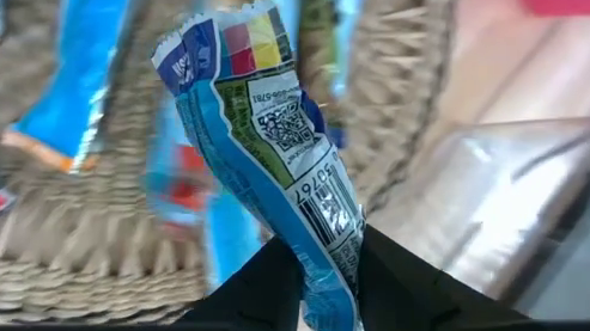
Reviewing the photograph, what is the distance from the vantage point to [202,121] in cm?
8.0

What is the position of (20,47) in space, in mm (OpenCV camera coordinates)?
(-126, -54, 179)

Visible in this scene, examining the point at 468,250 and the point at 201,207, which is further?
the point at 468,250

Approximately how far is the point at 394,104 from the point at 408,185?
2.36 inches

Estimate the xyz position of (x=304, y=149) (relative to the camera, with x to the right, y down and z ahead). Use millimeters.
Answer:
(2, -3, 84)

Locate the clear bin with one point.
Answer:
[539, 192]

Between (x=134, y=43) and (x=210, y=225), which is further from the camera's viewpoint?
(x=210, y=225)

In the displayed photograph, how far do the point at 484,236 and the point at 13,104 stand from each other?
1.082 feet

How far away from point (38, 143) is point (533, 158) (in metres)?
0.357

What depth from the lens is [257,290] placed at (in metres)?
0.067

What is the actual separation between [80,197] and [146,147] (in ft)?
0.144

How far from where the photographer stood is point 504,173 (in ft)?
1.053

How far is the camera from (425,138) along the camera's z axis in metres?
0.281

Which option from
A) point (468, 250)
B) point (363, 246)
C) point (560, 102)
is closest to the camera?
point (363, 246)

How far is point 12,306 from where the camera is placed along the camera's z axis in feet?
0.620

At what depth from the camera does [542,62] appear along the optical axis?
1.053 ft

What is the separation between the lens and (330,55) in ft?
0.712

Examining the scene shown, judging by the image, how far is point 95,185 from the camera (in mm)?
196
